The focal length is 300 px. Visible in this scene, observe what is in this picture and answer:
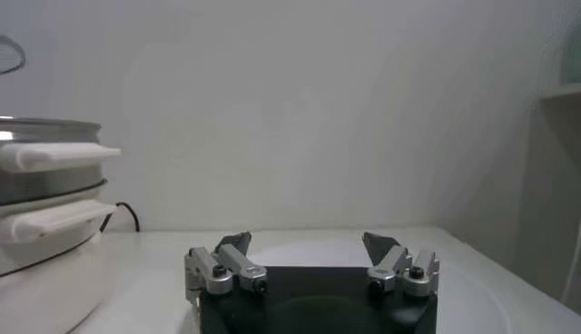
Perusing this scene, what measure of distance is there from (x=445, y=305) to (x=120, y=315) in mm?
382

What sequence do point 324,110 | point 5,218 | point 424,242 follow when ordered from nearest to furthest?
point 5,218 < point 424,242 < point 324,110

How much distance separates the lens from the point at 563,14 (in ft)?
2.026

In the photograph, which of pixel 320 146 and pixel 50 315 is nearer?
pixel 50 315

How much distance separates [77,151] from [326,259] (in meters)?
0.377

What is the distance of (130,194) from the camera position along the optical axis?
657 mm

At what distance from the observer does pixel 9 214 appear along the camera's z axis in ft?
0.809

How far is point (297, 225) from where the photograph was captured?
2.190 feet

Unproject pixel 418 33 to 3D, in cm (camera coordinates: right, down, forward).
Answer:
(26.2, -28.3, 61.8)

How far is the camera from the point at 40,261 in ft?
0.908

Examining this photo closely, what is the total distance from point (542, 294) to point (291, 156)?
1.511ft

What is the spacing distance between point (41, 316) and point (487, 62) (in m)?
0.825

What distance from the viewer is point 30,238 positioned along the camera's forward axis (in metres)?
0.247

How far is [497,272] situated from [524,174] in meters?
0.344

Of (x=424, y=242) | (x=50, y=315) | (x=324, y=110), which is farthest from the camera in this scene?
(x=324, y=110)

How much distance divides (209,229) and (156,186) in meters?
0.149

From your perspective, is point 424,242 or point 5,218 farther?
point 424,242

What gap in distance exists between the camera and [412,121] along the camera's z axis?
0.643 meters

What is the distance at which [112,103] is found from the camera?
635 millimetres

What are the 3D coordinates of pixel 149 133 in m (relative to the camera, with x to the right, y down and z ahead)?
(-0.313, -0.074, 0.641)

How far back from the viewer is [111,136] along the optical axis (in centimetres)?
64.3

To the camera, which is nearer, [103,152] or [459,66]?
[103,152]

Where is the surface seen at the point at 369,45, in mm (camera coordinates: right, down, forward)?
(157, -256, 620)
